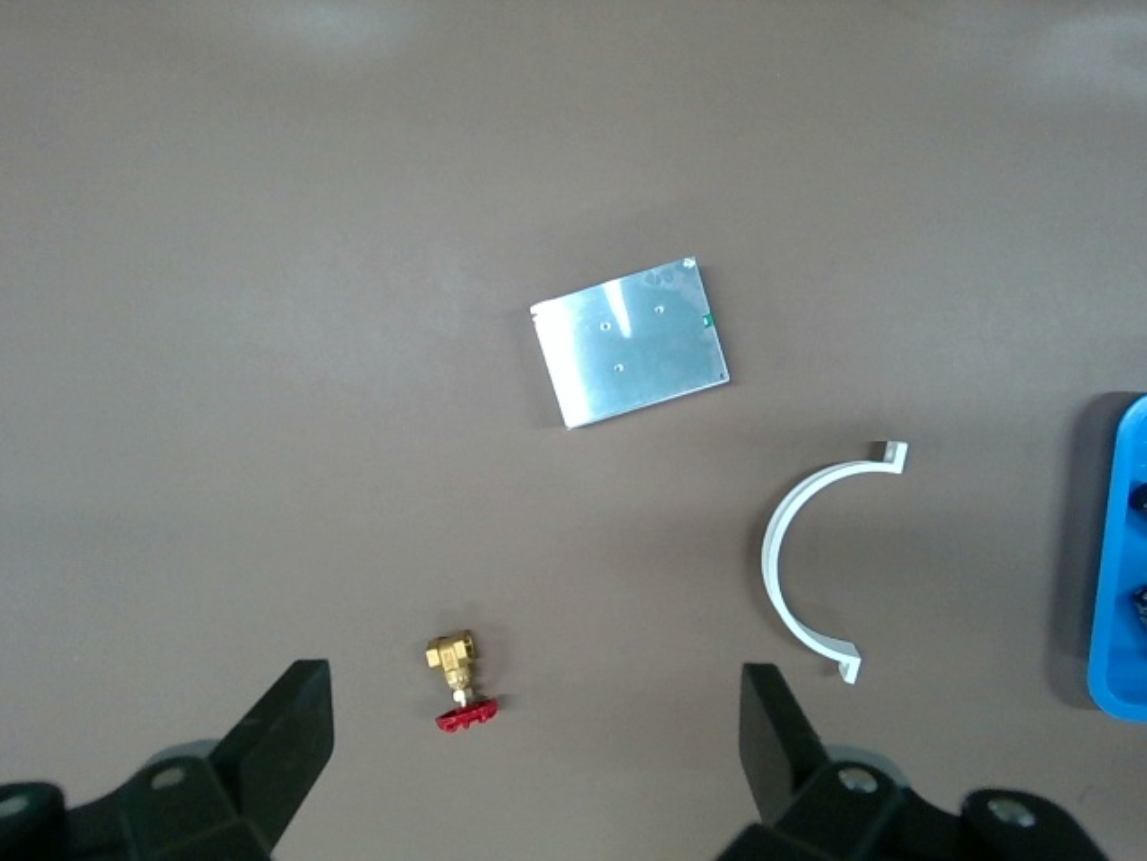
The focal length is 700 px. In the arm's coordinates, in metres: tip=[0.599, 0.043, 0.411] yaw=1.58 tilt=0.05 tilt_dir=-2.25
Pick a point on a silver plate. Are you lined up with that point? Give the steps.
Silver plate: at (631, 341)
Where the gripper would land: (588, 485)
Error right in the image ≈ 0.036 m
Error up in the image ≈ 0.114 m
Image right, in the arm's axes = (cos(yaw), sin(yaw)) = (cos(1.58), sin(1.58)) = (-0.009, 1.000)
Image up, in the arm's axes = (-sin(yaw), cos(yaw)) = (-1.000, -0.009)
Move = error right * image right + error up * image up = 0.036 * (-0.009, 1.000) + 0.114 * (-1.000, -0.009) = (-0.114, 0.035) m
Target = tip + move = (0.599, 0.043) + (-0.114, 0.035) = (0.485, 0.078) m
Distance to move = sqrt((-0.114)^2 + 0.035^2) = 0.119 m
Lined up (within 0.02 m)? 0.119 >= 0.02, so no
